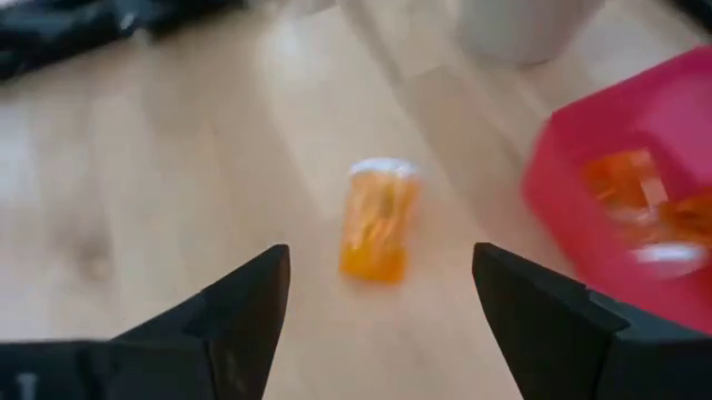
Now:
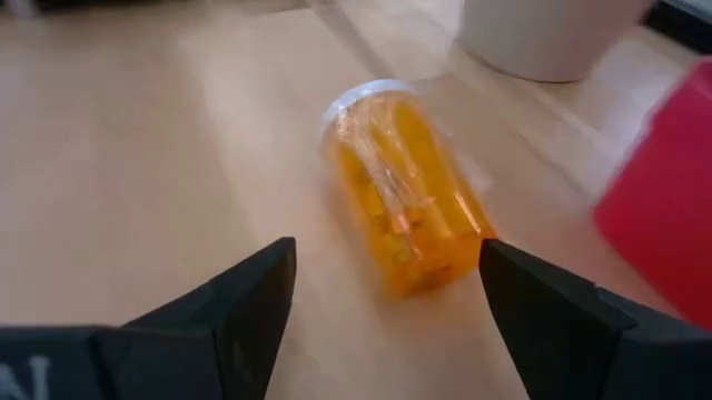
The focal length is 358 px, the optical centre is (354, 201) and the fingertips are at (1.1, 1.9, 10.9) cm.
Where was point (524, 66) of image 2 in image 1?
[506, 52]
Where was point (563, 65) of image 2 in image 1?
[535, 50]
